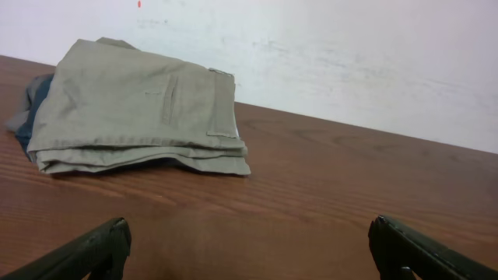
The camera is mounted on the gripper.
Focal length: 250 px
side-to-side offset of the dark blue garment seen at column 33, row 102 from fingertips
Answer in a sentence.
Relative to the jaws, the side-to-side position of the dark blue garment seen at column 33, row 102 is 29.1 cm left.

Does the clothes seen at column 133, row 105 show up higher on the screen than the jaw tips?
Yes.

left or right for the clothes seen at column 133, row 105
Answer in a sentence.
To reach the clothes seen at column 133, row 105, the hand has to go left.

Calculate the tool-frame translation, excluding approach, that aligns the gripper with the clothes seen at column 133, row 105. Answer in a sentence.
In the tool frame, pointing the fingers straight at the clothes seen at column 133, row 105 calls for a shift of 15.9 cm left and 3.5 cm down.

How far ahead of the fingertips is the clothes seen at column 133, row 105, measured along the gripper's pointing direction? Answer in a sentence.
Ignoring sideways offset, the clothes seen at column 133, row 105 is ahead of the fingertips along the gripper's pointing direction by 25.6 cm.

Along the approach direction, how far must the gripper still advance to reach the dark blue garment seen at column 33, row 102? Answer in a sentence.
Looking down the gripper's axis, the fingertips are behind the dark blue garment seen at column 33, row 102 by 25.2 cm.

